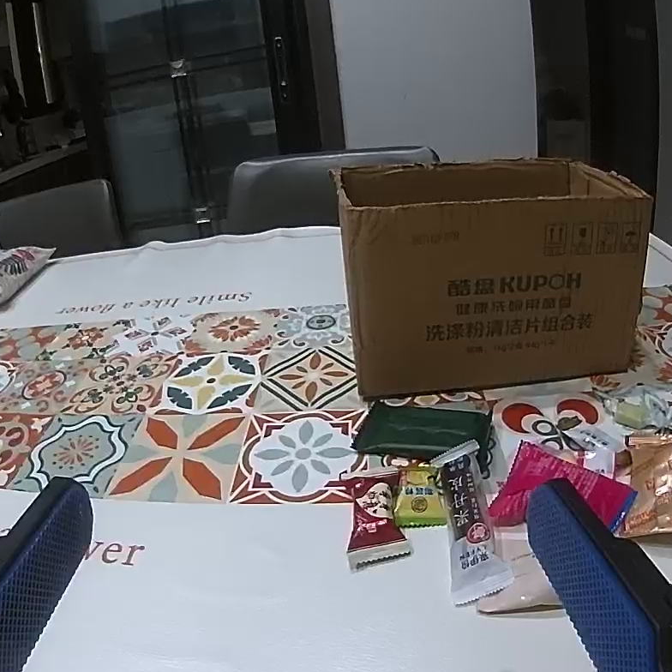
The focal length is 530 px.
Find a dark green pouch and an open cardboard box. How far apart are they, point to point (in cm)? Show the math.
Dark green pouch: at (421, 429), depth ≈ 35.0 cm
Open cardboard box: at (496, 282), depth ≈ 35.1 cm
Difference in the image plane ≈ 11.5 cm
Depth difference = 35.1 - 35.0 = 0.1 cm
Straight-line distance = √(difference in the image plane² + depth difference²) = √(11.5² + 0.1²) = 11.5 cm
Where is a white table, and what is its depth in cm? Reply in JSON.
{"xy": [231, 651], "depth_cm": 22.8}
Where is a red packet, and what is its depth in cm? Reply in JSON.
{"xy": [374, 518], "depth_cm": 27.6}
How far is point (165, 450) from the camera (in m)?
0.377
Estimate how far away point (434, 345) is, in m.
0.377
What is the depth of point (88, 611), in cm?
25.1
